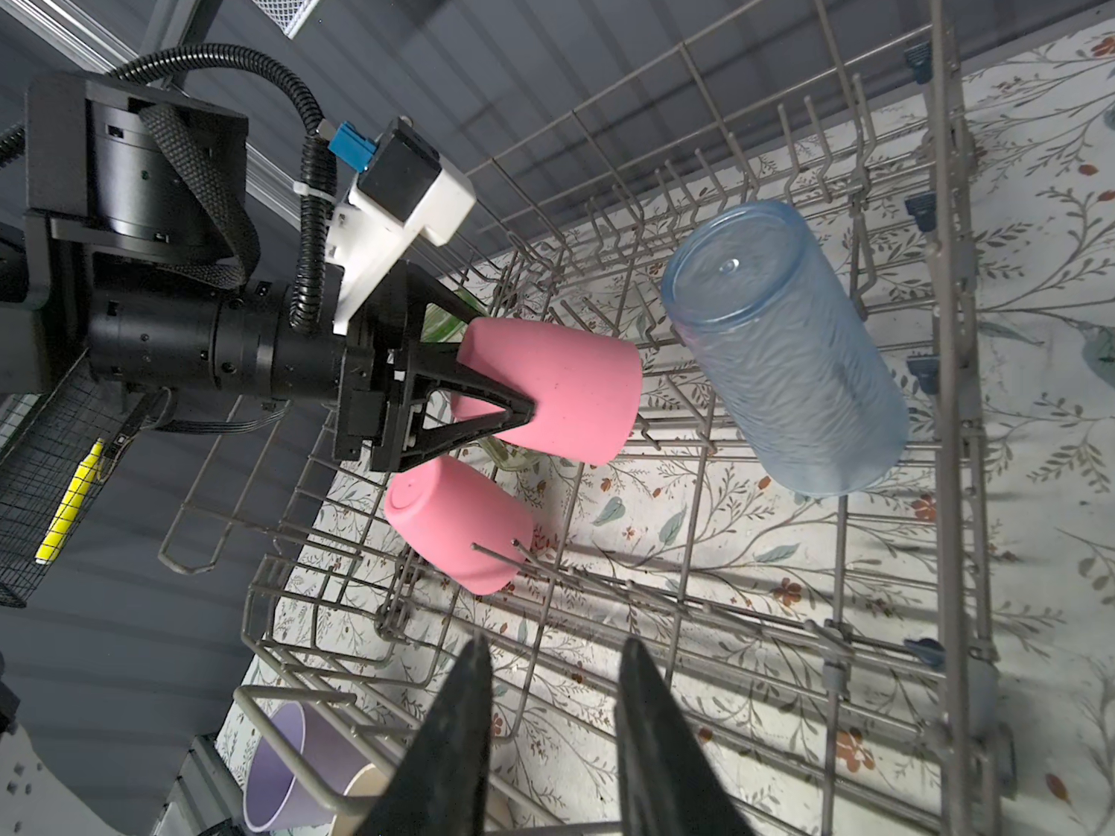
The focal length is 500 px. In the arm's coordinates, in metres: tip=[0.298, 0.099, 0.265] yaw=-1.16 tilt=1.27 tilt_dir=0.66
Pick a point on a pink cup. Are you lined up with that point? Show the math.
Pink cup: pixel (565, 399)
Where the gripper would land, going straight down: (867, 770)
Error right in the image ≈ -0.069 m
Error up in the image ≈ 0.160 m
Image right, in the arm's axes = (cos(yaw), sin(yaw)) = (cos(-1.16), sin(-1.16)) = (0.399, -0.917)
Image up, in the arm's axes = (-sin(yaw), cos(yaw)) = (0.917, 0.399)
Move = error right × image right + error up × image up = -0.069 × (0.399, -0.917) + 0.160 × (0.917, 0.399) = (0.119, 0.127) m
Target = tip + move = (0.298, 0.099) + (0.119, 0.127) = (0.417, 0.226) m
Distance to move = √(0.119² + 0.127²) = 0.174 m
Lined up (within 0.02 m)? 0.174 ≥ 0.02, so no
